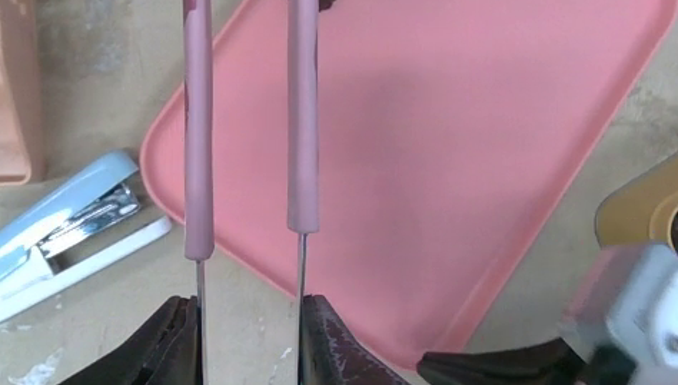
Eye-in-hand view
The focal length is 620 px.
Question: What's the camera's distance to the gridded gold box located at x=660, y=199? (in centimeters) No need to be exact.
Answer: Maybe 37 cm.

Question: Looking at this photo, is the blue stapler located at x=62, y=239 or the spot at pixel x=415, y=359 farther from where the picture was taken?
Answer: The spot at pixel x=415, y=359 is farther.

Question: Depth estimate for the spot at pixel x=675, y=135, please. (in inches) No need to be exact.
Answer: Its depth is about 17 in.

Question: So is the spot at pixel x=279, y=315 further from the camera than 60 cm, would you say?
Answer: No.

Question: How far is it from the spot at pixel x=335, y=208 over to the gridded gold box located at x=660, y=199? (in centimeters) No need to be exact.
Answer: About 19 cm apart.

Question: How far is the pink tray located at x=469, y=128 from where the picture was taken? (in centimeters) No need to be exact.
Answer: Approximately 38 cm.

